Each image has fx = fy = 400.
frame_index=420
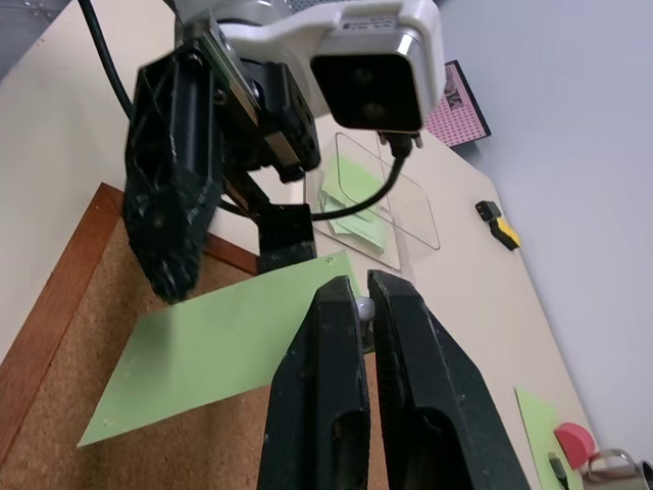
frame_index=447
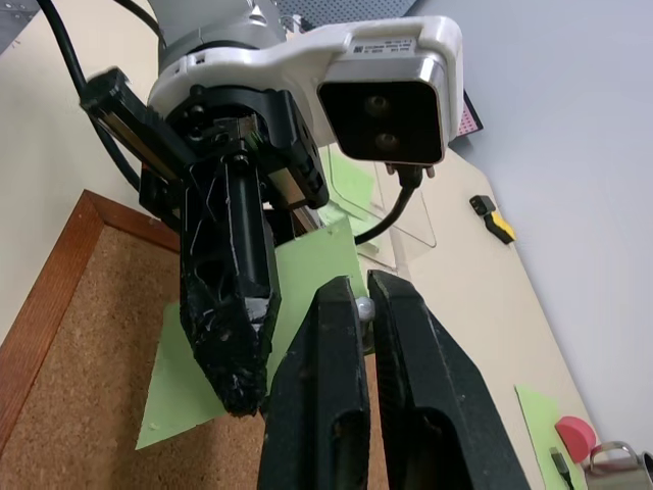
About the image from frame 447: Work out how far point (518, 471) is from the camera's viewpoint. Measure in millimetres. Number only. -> 55
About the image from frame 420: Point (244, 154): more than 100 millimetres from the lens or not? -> Yes.
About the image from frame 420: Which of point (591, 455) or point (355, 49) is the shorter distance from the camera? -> point (355, 49)
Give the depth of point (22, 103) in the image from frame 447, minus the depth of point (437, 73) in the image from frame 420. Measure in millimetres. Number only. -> 94
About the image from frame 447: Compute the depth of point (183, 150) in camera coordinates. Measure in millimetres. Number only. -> 117
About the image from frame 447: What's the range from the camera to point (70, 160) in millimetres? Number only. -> 238
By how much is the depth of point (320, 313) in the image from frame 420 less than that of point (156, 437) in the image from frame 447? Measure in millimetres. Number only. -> 31
